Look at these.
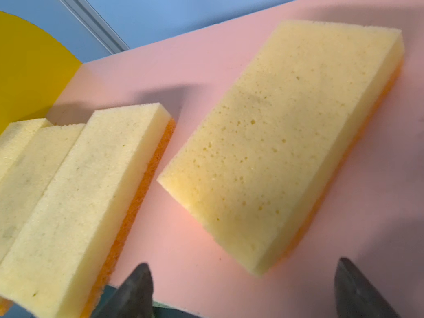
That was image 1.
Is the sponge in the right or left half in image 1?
right
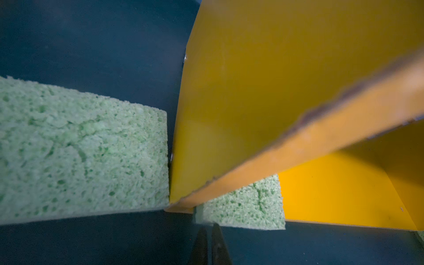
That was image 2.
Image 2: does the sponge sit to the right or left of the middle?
left
